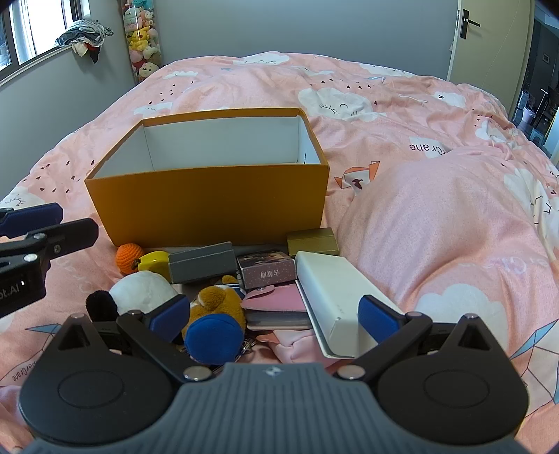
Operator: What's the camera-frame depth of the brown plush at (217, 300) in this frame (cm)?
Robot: 21.4 centimetres
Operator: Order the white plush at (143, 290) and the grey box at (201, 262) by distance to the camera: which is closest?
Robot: the white plush
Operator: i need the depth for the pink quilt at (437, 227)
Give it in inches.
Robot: 8.0 inches
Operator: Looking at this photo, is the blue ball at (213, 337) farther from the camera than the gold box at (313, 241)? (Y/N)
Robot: N
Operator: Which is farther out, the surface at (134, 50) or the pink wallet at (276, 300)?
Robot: the surface at (134, 50)
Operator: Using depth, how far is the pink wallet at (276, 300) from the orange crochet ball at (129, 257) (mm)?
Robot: 193 millimetres
